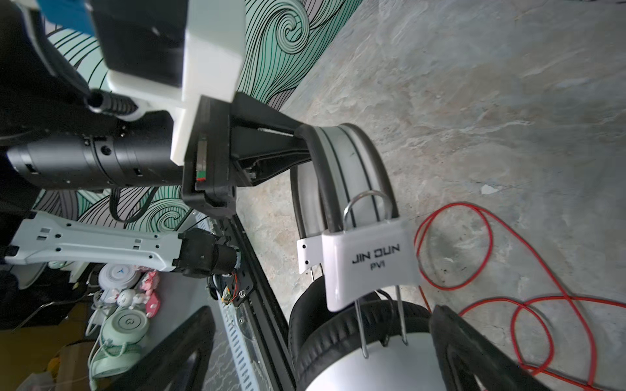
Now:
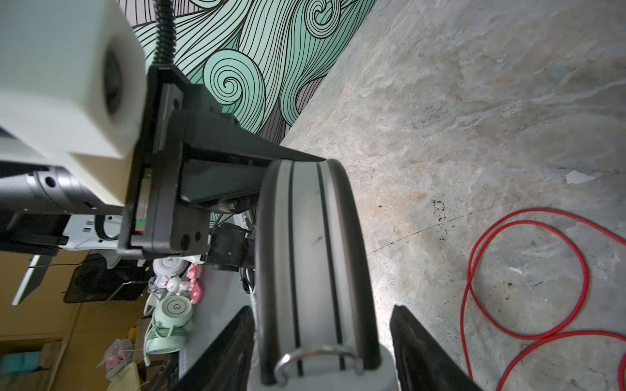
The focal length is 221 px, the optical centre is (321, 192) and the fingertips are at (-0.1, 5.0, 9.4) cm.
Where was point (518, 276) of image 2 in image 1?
[450, 264]
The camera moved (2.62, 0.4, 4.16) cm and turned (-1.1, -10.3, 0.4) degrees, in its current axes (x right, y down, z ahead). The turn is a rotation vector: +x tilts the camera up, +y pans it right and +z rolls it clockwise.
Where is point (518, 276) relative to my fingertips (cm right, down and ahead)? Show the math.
Same point in image 1: (450, 264)
Lens distortion: small
Without the rotation = (450, 264) rotated by (1.1, 10.3, -0.4) degrees = (510, 268)
Disparity in x = 510 - 518 = -8 px, too small to triangulate
Depth by eye ≈ 24.4 cm
Right of the camera ≈ 21.7 cm
Down from the camera ≈ 8.8 cm
Offset = (right, down, depth) - fingertips = (21.7, 8.8, 24.4) - (-0.1, 5.0, 9.4) = (21.8, 3.8, 15.0) cm
Is that point where the fingertips would close? no
